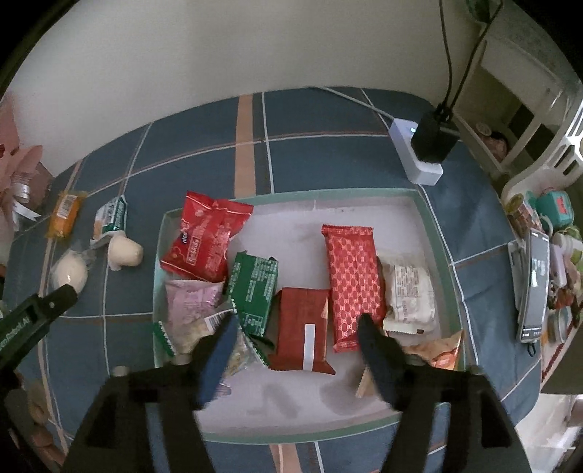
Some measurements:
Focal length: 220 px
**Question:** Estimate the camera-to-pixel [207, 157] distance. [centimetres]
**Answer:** 28.1

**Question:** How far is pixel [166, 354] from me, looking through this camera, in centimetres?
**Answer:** 17.2

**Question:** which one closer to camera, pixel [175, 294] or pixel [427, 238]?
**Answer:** pixel [175, 294]

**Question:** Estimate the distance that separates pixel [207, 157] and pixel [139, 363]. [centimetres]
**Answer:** 28.3

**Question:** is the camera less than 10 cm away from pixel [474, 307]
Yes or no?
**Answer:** no

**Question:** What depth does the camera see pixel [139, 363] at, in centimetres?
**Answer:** 18.4

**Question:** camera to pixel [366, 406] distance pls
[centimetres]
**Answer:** 17.3

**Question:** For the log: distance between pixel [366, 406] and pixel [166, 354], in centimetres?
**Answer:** 19.8

